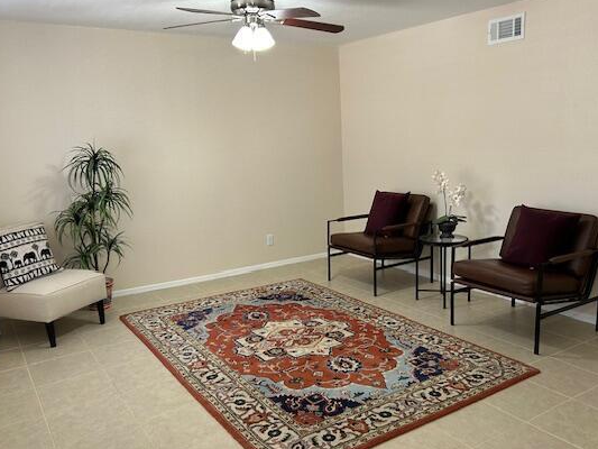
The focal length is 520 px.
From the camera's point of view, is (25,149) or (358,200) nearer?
(25,149)

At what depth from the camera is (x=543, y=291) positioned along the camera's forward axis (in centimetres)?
344

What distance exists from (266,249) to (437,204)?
2005 millimetres

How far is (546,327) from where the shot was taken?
12.9 ft

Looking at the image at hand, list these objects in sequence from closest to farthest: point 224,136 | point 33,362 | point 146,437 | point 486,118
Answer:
point 146,437 → point 33,362 → point 486,118 → point 224,136

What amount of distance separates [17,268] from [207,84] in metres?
2.54

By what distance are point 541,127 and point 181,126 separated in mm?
3368

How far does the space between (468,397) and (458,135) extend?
275cm

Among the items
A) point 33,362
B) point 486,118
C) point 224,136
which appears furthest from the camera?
point 224,136

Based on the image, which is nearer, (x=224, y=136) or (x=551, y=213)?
(x=551, y=213)

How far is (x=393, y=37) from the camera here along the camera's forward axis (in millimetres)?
5470

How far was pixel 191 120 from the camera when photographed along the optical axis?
5391mm

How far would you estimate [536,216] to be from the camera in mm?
3976

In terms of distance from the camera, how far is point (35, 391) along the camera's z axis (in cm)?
328

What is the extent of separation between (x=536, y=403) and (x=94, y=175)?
4017 millimetres

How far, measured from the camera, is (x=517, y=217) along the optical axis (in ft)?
13.9

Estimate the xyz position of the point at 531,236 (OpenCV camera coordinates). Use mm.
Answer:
(1746, 89, 3882)

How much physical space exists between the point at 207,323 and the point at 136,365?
2.59 feet

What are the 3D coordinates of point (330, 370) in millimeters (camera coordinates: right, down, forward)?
(202, 938, 3341)

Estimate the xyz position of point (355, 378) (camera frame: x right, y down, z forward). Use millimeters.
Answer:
(347, 953, 3218)

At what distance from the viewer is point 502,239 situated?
14.2ft

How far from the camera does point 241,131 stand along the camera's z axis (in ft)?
18.7

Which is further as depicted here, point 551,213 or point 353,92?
point 353,92
